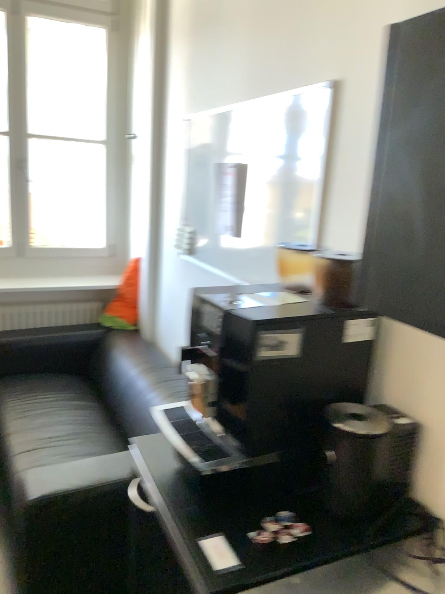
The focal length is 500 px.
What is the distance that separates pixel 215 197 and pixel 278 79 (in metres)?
0.57

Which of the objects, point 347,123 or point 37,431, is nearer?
point 347,123

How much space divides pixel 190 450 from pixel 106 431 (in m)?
1.39

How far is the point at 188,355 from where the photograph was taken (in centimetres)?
116

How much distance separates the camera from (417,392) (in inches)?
45.3

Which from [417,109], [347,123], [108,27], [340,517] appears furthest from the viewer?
[108,27]

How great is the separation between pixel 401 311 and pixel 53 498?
4.24 feet

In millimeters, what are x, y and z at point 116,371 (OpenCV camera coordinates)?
(-558, 426, 2617)

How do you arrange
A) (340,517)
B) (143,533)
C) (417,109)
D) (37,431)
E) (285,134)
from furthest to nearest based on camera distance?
(37,431), (285,134), (143,533), (340,517), (417,109)

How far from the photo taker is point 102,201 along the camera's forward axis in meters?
3.54

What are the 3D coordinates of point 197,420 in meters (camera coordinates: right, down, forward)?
(-0.06, 0.31, 1.18)

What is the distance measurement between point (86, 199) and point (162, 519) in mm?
2784

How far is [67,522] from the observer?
158cm

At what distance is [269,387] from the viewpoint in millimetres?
1107

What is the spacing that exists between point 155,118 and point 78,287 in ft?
3.95

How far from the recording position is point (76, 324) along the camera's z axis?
11.0ft

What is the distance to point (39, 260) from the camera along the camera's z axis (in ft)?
11.1

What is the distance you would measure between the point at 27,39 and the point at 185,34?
1.32 meters

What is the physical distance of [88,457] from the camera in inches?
72.1

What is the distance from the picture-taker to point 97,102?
132 inches

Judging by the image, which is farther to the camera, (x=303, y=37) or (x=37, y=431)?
(x=37, y=431)

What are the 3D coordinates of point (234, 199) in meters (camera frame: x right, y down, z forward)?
(0.05, -0.35, 1.92)

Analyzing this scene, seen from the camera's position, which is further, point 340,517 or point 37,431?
point 37,431
